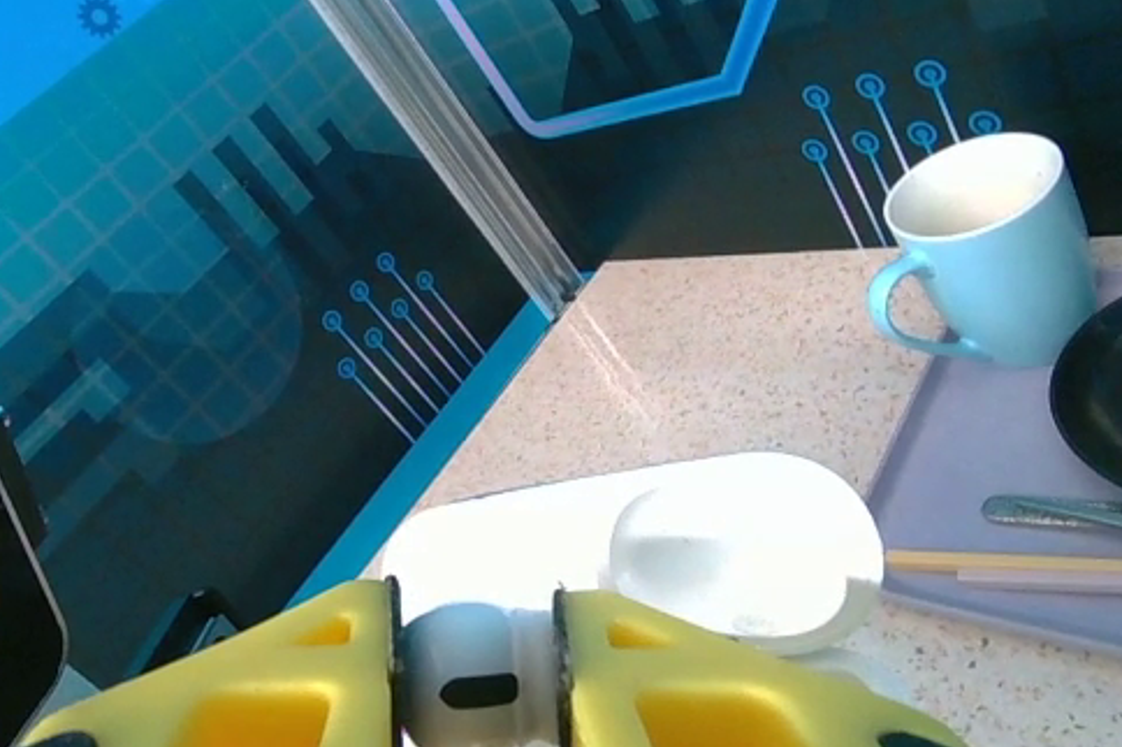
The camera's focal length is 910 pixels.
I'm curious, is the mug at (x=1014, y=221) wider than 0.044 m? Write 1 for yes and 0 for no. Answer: 1
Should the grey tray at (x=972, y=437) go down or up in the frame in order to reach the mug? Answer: up
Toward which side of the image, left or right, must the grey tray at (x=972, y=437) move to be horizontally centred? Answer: left
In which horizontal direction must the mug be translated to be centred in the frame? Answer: left
